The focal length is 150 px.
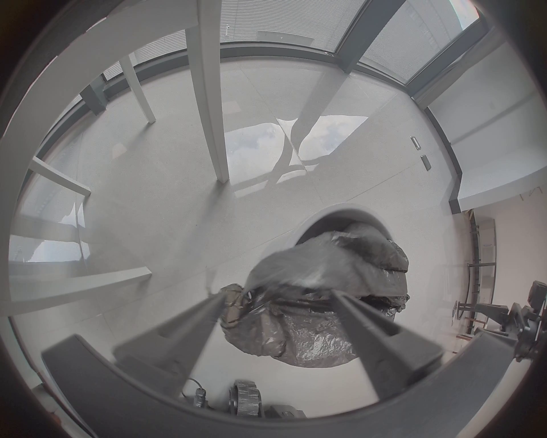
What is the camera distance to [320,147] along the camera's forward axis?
0.495 meters

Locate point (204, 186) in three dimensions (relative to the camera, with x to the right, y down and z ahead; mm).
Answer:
(-185, -90, 380)

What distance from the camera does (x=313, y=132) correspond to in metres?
0.502

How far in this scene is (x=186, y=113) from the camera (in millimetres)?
404

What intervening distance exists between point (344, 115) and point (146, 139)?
82.4 centimetres

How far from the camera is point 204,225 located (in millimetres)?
362

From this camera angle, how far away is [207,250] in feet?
1.156

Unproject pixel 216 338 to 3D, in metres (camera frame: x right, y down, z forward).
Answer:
(-0.148, 0.314, 0.313)

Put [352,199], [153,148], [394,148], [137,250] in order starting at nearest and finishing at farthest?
1. [137,250]
2. [153,148]
3. [352,199]
4. [394,148]

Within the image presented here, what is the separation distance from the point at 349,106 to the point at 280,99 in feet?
1.326

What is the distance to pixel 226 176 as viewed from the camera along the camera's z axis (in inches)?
14.64

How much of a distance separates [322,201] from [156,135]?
1.933 feet

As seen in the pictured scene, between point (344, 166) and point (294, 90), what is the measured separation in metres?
0.420

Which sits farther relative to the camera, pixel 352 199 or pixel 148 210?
pixel 352 199

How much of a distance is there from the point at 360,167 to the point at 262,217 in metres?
0.451

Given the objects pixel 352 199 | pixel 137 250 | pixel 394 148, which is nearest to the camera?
pixel 137 250

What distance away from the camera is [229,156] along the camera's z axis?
412mm

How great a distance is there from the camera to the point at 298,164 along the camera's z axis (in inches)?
18.08

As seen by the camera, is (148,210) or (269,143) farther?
(269,143)

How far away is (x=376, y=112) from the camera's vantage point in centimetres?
67.2

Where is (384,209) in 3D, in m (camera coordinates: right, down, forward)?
(0.461, -0.041, 0.519)

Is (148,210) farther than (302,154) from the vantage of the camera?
No

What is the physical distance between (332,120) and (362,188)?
327 mm
